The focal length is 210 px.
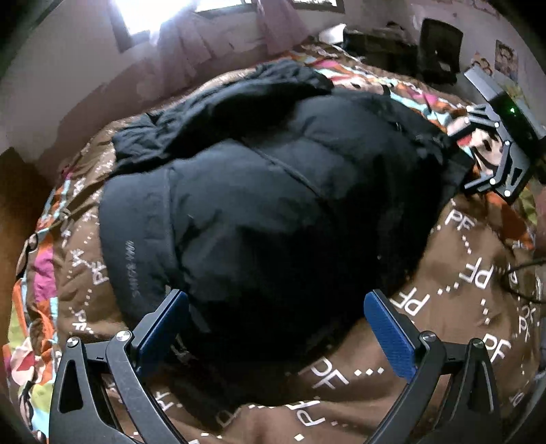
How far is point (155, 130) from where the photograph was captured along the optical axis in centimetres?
34.5

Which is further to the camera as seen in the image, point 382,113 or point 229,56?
point 229,56

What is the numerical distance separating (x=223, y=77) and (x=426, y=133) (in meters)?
0.598

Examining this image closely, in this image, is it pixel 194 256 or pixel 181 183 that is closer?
pixel 194 256

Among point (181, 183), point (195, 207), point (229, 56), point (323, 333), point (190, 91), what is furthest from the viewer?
point (229, 56)

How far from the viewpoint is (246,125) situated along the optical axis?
0.943 feet

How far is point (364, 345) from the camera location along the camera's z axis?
13.7 cm

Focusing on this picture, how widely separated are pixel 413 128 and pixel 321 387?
37.0 centimetres

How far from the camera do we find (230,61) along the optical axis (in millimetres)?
942

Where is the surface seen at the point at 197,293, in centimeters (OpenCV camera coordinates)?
(-5.7, 4.7, 14.2)

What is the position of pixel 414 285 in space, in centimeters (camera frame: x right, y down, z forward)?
(13.0, 5.1, 15.8)

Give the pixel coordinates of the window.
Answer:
(144, 14)

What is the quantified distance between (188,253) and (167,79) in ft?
3.864

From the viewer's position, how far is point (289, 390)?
0.420 ft

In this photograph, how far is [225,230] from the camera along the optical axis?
0.536 ft

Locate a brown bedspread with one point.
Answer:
[461, 274]

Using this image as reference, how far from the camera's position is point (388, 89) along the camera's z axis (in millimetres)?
589

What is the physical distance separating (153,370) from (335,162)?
0.742 feet

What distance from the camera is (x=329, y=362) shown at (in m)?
0.137
